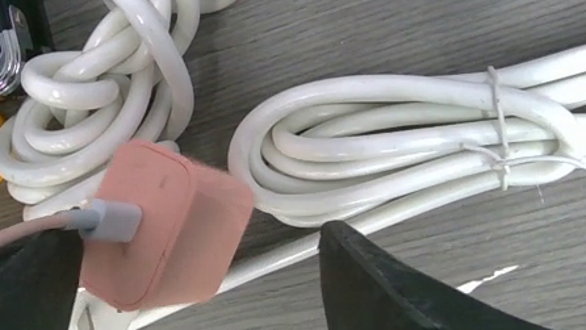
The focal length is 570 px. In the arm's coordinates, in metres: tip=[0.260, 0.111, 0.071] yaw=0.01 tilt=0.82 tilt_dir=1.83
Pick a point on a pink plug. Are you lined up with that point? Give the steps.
Pink plug: pixel (163, 270)
Going straight down, the gripper lands at: (199, 231)
Error right in the picture ≈ -0.005 m
Error up in the picture ≈ -0.008 m
Picture right, in the arm's axes = (cos(yaw), sin(yaw)) = (cos(0.01), sin(0.01)) = (1.000, 0.010)
Picture up, in the arm's axes = (-sin(yaw), cos(yaw)) = (-0.010, 1.000)
Move = error right · picture right + error up · picture up = -0.005 · (1.000, 0.010) + (-0.008) · (-0.010, 1.000) = (-0.005, -0.008) m
Target = tip + move = (0.260, 0.111) + (-0.005, -0.008) = (0.255, 0.103) m
Distance to move = √((-0.005)² + (-0.008)²) = 0.009 m
Lined up (within 0.02 m)? 0.009 < 0.02, so yes
